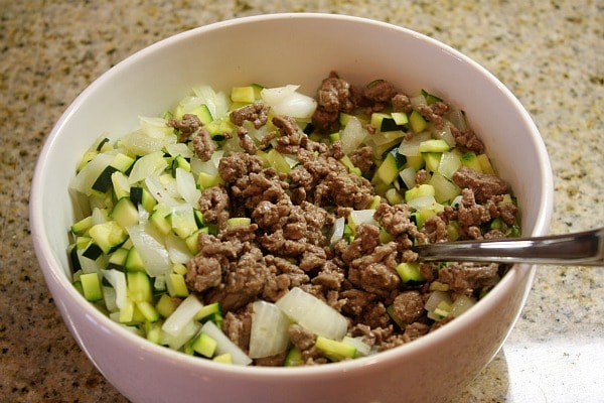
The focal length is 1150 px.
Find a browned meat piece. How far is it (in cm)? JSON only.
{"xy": [469, 276], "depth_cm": 49.5}
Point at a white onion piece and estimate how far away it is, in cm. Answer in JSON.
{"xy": [313, 313], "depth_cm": 49.1}
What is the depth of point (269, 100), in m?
0.589
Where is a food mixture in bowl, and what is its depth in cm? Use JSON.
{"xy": [286, 221], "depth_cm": 53.1}
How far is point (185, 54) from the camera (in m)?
0.590
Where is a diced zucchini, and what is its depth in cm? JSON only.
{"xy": [335, 349], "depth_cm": 47.7}
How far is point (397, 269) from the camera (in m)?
0.509
